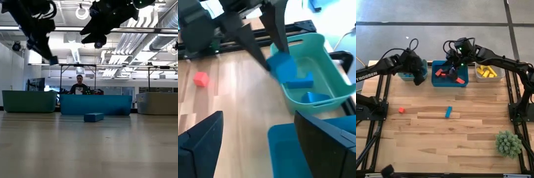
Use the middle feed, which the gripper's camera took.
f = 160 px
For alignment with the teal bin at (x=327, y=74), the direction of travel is right.
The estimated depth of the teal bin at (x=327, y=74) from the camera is 0.412 metres.
